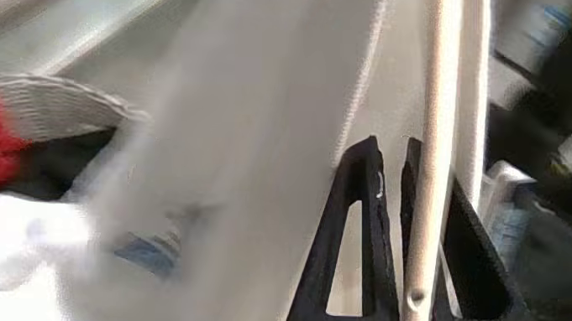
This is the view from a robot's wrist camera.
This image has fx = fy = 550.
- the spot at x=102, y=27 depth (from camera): 115.9 cm
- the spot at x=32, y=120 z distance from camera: 77.2 cm
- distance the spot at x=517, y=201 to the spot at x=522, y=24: 143.3 cm
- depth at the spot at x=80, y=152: 69.7 cm
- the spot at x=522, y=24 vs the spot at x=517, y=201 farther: The spot at x=522, y=24
